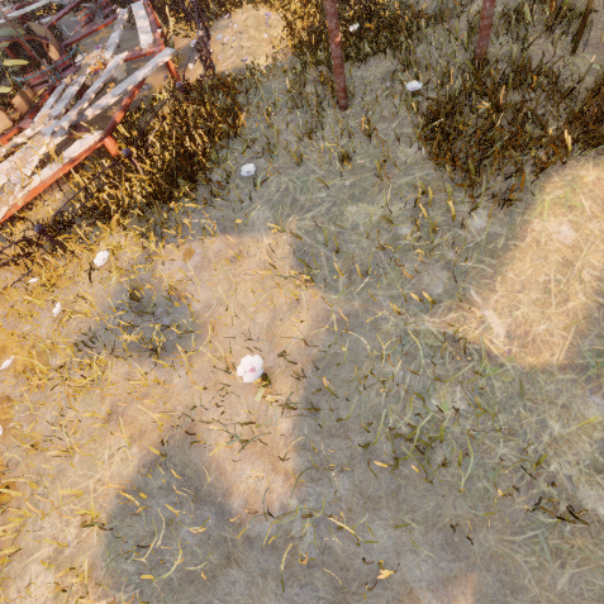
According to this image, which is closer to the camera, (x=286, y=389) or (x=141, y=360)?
(x=286, y=389)

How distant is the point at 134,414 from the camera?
16.5ft

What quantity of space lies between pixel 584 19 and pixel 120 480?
8478 mm

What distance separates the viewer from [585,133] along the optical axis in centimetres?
517

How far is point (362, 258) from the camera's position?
5.20m

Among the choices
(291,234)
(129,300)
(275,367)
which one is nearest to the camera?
(275,367)

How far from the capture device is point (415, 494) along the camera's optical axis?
3944 mm

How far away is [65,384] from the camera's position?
18.1ft

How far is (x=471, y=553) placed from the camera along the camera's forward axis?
3.61 m

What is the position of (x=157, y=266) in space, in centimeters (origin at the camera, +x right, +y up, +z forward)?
(-222, 55, 613)

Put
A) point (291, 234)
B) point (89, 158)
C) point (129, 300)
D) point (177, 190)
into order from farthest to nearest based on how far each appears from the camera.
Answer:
1. point (89, 158)
2. point (177, 190)
3. point (129, 300)
4. point (291, 234)

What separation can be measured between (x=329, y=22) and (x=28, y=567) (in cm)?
749

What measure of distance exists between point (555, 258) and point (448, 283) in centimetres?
114

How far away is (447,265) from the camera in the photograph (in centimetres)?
484

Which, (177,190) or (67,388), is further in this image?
(177,190)

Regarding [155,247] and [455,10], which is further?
[455,10]

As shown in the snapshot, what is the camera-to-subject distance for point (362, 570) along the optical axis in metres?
3.79

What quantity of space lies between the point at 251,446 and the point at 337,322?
176 cm

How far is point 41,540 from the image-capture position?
4408 mm

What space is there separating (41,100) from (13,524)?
28.6ft

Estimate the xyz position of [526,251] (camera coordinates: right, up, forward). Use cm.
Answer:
(254, 58, 467)

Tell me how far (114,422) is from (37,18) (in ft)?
54.8

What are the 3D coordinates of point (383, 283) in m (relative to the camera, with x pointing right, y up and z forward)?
(0.99, 0.24, 4.99)
